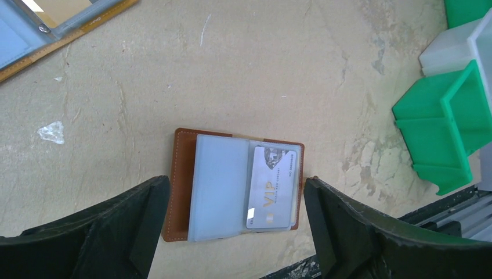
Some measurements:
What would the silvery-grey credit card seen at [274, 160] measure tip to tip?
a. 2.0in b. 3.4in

b.

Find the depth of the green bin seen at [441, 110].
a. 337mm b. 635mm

a.

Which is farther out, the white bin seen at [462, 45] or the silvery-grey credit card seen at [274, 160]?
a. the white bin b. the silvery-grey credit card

a.

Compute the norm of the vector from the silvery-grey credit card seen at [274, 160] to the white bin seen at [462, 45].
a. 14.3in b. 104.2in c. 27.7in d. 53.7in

a.

